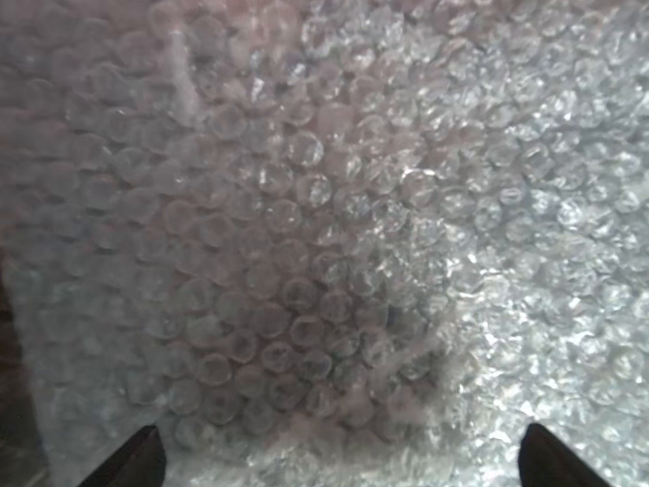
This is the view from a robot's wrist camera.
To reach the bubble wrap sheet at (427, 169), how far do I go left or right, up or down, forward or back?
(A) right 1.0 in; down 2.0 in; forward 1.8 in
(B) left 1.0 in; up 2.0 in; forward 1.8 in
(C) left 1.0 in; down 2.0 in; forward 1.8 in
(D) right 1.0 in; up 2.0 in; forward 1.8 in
D
